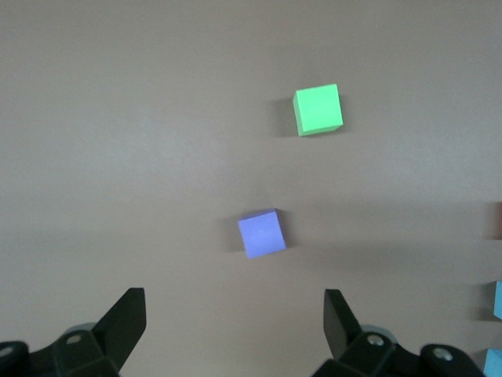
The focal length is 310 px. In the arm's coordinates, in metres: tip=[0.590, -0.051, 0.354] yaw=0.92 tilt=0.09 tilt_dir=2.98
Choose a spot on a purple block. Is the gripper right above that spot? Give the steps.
Purple block: pixel (260, 228)
Going straight down, the gripper lands at: (255, 230)
Gap right in the picture: about 0.008 m
Gap up in the picture: about 0.003 m
Picture right, in the arm's axes = (cos(yaw), sin(yaw)) = (cos(0.92), sin(0.92)) = (0.606, 0.796)
Picture up, in the arm's axes = (-sin(yaw), cos(yaw)) = (-0.796, 0.606)
Move = gap right * picture right + gap up * picture up = 0.008 * (0.606, 0.796) + 0.003 * (-0.796, 0.606) = (0.002, 0.008) m
New position = tip + move = (0.590, -0.051) + (0.002, 0.008) = (0.592, -0.043) m
Length of the move = sqrt(0.002^2 + 0.008^2) = 0.008 m
Lined up (within 0.02 m)? 0.008 < 0.02, so yes
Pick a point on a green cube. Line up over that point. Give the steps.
Green cube: pixel (318, 111)
Going straight down, the gripper lands at: (255, 230)
Gap right in the picture: about 0.096 m
Gap up in the picture: about 0.174 m
Picture right, in the arm's axes = (cos(yaw), sin(yaw)) = (cos(0.92), sin(0.92)) = (0.606, 0.796)
Picture up, in the arm's axes = (-sin(yaw), cos(yaw)) = (-0.796, 0.606)
Move = gap right * picture right + gap up * picture up = 0.096 * (0.606, 0.796) + 0.174 * (-0.796, 0.606) = (-0.080, 0.182) m
New position = tip + move = (0.590, -0.051) + (-0.080, 0.182) = (0.510, 0.131) m
Length of the move = sqrt((-0.080)^2 + 0.182^2) = 0.199 m
Lined up already (within 0.02 m)? 0.199 >= 0.02, so no
